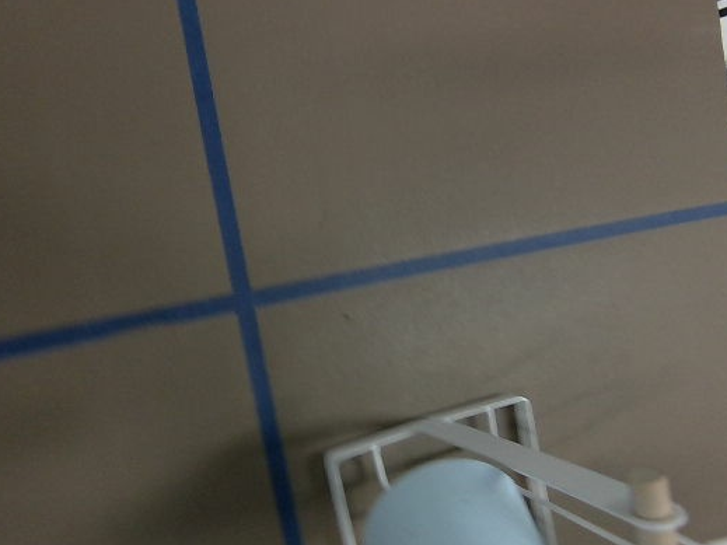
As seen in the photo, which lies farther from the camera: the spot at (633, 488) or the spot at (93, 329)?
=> the spot at (93, 329)
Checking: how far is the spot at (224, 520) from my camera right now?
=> around 344 millimetres
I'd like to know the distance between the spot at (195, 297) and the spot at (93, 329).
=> around 52 millimetres
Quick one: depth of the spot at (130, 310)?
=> around 329 millimetres
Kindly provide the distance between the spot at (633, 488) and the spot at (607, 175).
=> around 272 millimetres
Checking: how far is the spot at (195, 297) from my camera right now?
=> around 341 millimetres
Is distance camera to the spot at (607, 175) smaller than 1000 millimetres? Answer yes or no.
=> yes
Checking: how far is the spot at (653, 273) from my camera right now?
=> around 463 millimetres
